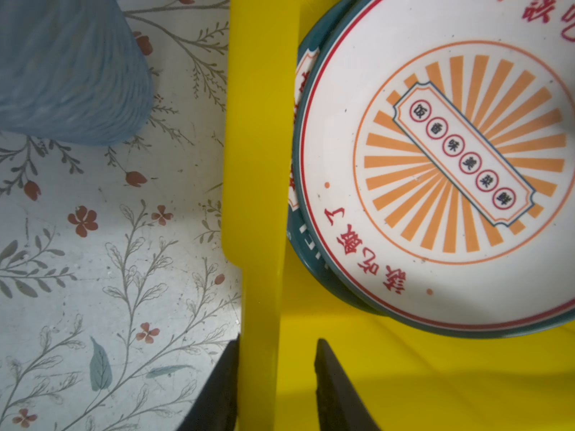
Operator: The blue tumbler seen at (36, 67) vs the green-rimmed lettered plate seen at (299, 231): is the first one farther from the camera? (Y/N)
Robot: N.
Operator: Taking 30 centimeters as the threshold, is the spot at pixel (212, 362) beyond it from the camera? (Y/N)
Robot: N.
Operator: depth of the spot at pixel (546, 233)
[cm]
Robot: 14.7
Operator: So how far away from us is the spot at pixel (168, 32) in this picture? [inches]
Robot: 5.8
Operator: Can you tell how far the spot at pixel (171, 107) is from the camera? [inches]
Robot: 5.9
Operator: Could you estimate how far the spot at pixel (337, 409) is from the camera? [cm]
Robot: 6.4
